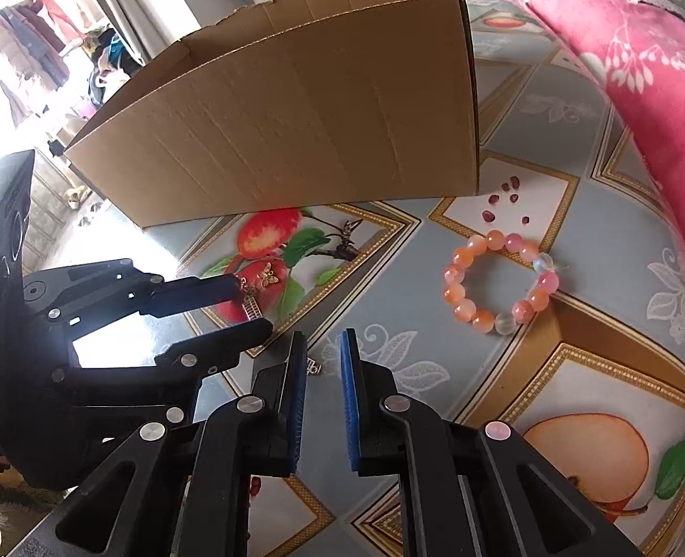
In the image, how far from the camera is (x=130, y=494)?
0.145ft

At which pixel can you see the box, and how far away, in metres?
(308,113), 0.134 metres

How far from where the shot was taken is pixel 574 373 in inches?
4.00

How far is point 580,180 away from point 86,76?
112.95 inches

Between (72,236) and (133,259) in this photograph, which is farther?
(72,236)

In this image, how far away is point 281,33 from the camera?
96 millimetres

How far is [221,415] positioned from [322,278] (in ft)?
0.351

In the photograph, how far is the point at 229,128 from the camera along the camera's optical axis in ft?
0.478

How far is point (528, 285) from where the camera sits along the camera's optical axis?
0.129 meters

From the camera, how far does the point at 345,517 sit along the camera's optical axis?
4.22 inches

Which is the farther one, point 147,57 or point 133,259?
point 147,57

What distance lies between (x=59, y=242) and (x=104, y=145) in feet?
7.547

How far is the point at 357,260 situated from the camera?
170 millimetres

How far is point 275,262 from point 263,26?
0.270 m

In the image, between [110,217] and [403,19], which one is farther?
[110,217]

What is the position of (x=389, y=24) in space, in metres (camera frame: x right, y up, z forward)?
(0.018, 0.091, 0.089)

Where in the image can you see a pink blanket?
(655, 92)

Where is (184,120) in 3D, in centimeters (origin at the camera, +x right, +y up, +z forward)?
(-8.3, 8.4, 14.2)

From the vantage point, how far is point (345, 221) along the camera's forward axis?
18.6cm
